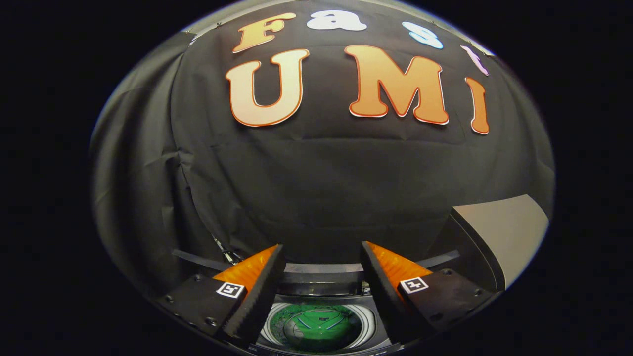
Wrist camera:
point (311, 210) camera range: 59.3 centimetres
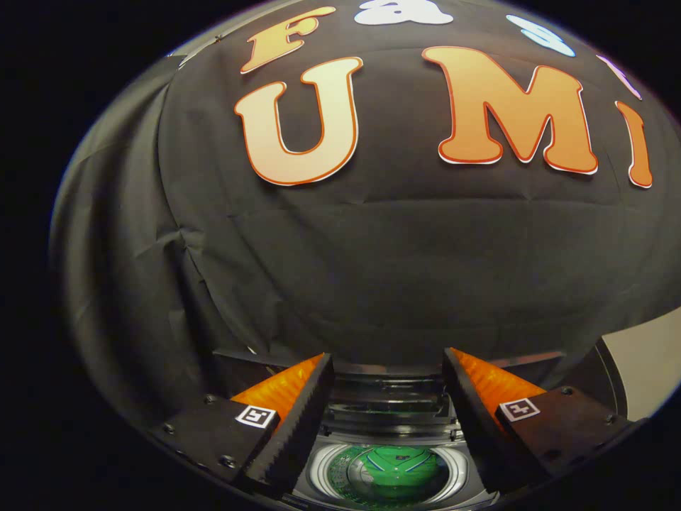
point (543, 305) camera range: 38.2 centimetres
